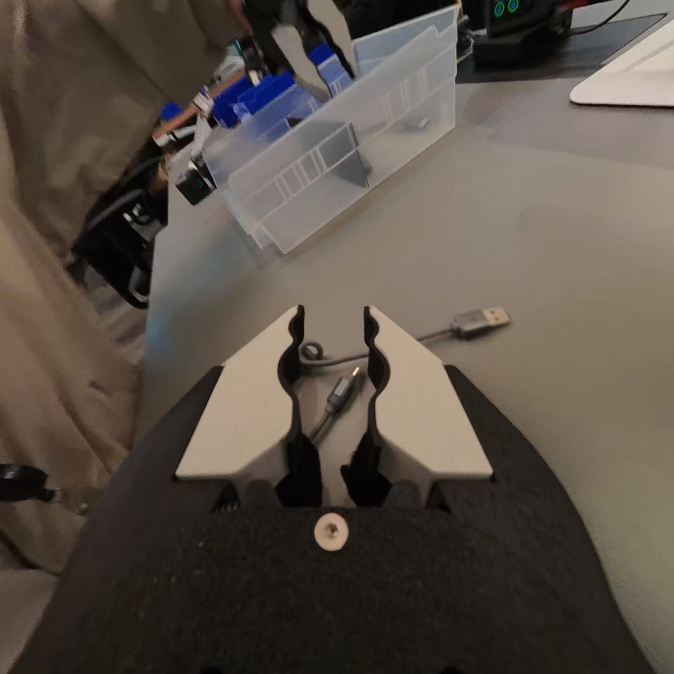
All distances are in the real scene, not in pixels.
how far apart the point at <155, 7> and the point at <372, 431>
About 18 inches
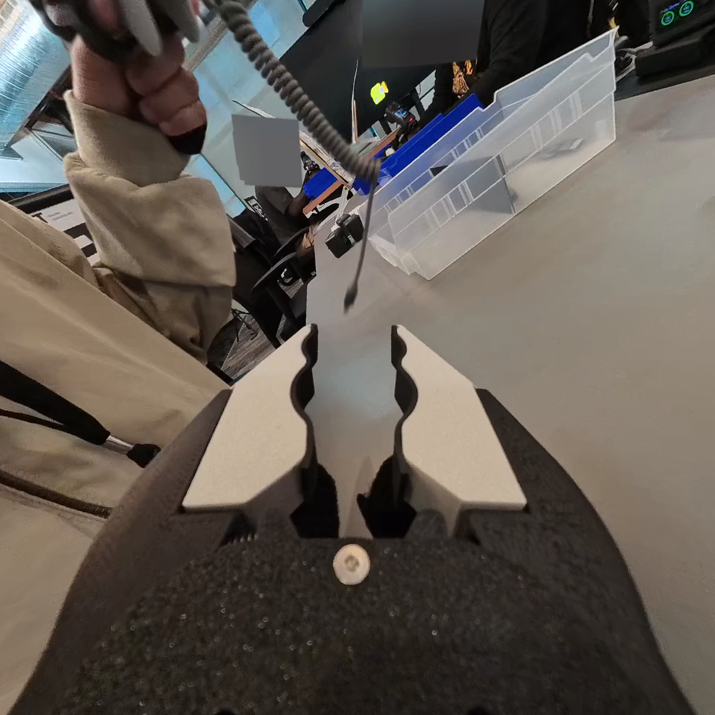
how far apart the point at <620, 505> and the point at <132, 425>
About 13 inches
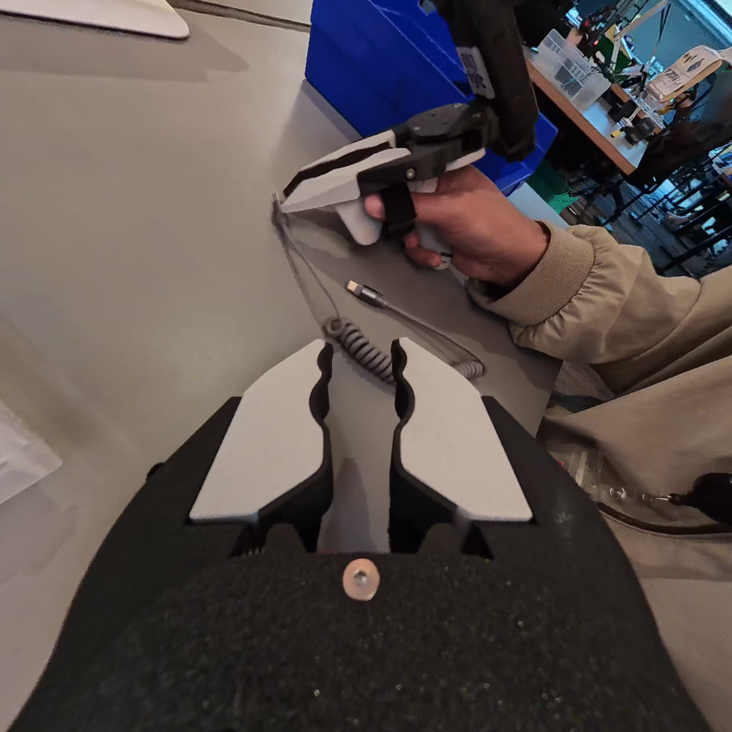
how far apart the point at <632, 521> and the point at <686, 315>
About 8 inches
